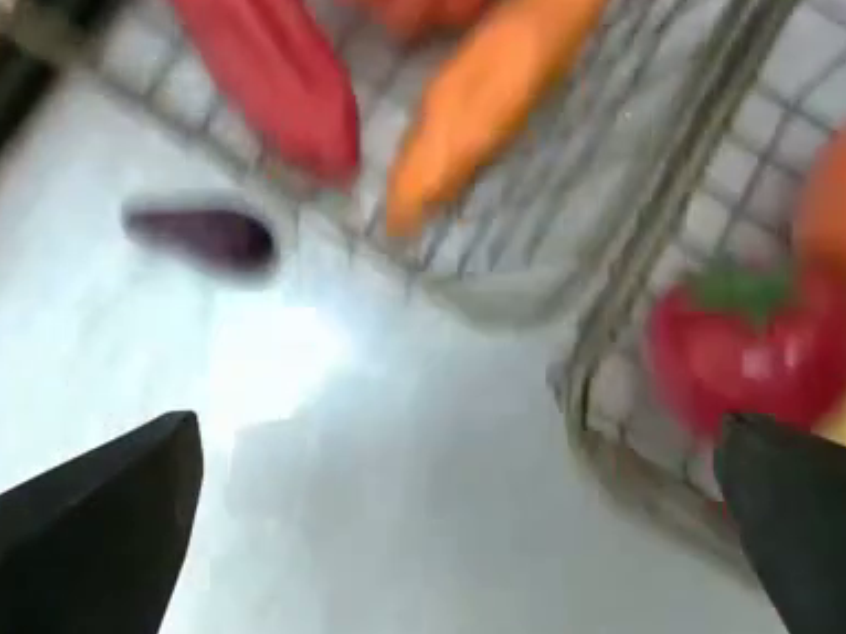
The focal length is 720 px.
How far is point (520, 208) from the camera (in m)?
0.283
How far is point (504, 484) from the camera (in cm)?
27.2
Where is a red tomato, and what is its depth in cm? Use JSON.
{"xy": [752, 328], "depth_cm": 22.3}
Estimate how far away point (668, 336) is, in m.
0.241
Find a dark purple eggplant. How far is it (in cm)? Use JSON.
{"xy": [221, 237], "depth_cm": 26.0}
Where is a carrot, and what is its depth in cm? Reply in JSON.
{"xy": [515, 58], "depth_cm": 25.8}
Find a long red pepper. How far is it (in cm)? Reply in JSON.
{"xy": [277, 69], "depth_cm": 25.5}
